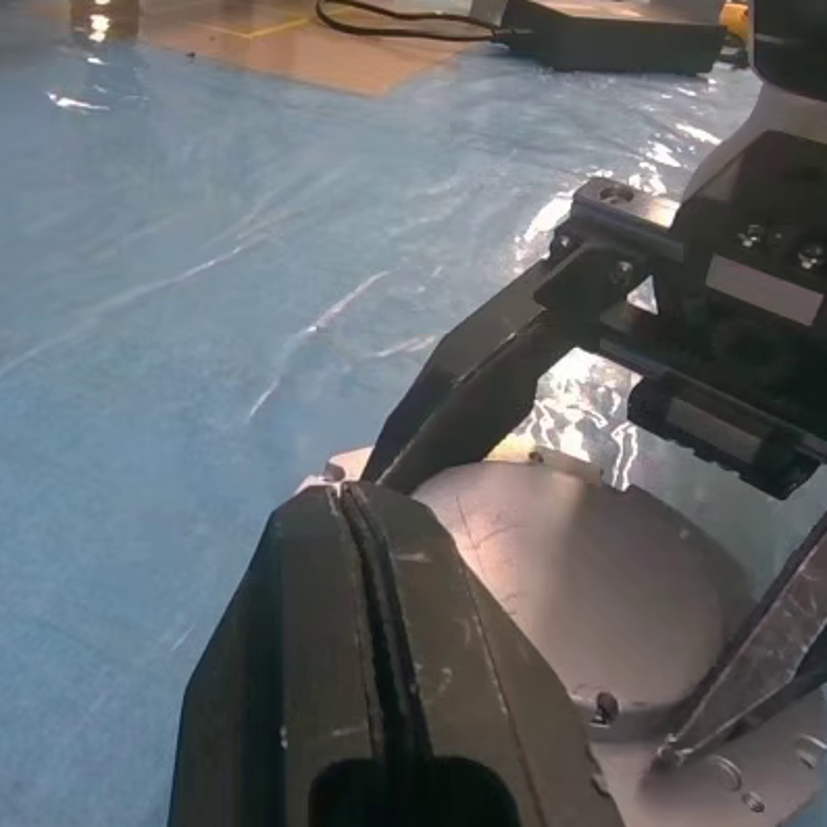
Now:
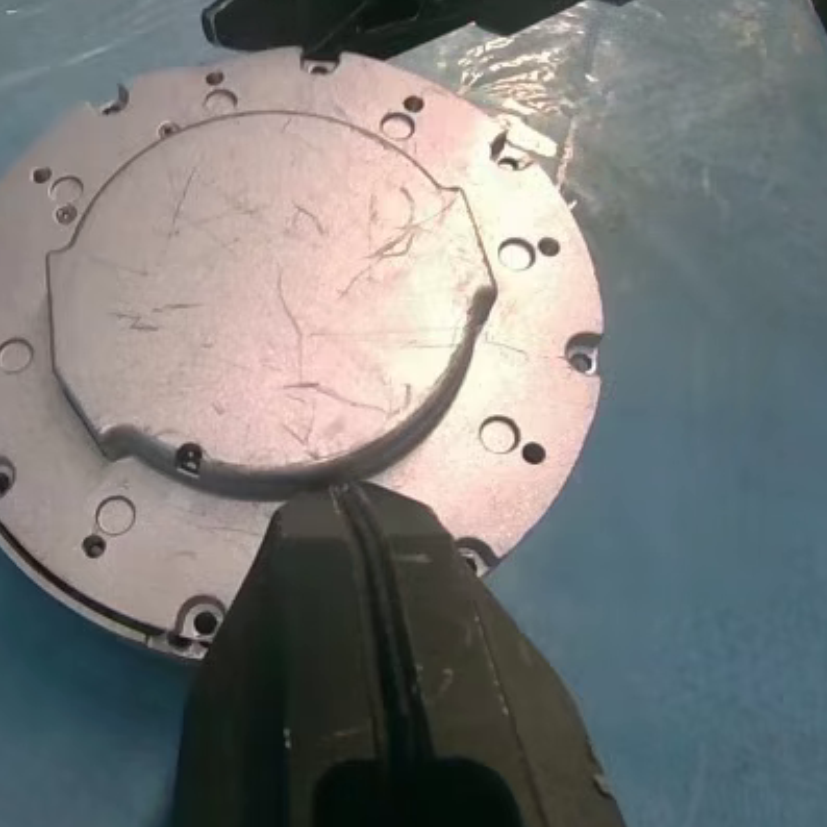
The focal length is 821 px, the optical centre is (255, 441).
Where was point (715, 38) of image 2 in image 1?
hidden
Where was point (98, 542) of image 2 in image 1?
hidden
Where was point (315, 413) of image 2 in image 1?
hidden
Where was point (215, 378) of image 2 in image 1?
hidden
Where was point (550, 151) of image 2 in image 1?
hidden
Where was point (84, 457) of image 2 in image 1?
hidden
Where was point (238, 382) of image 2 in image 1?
hidden
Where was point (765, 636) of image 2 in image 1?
out of view
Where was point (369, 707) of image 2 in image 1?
on the gripper
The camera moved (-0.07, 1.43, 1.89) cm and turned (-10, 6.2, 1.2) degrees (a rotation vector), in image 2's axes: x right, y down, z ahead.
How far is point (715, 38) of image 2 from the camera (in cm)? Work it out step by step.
Same point in image 1: hidden, so can't triangulate
Depth by eye ≈ 40.4 cm
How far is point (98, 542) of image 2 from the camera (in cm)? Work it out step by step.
Same point in image 1: hidden, so can't triangulate
Depth by eye ≈ 10.5 cm
